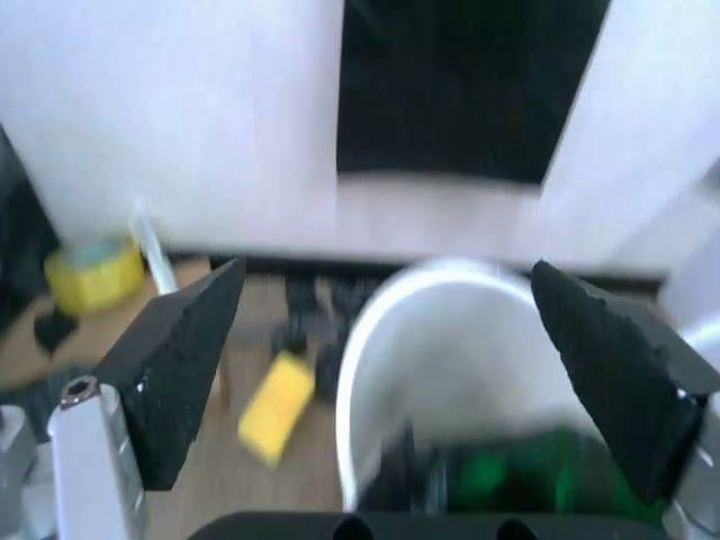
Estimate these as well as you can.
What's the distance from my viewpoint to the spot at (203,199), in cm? 58 centimetres
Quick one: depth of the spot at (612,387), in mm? 91 millimetres
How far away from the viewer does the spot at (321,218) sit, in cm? 62 centimetres
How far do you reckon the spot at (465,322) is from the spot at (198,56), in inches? 16 inches
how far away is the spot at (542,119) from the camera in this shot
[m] 0.49 metres
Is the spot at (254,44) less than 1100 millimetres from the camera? Yes
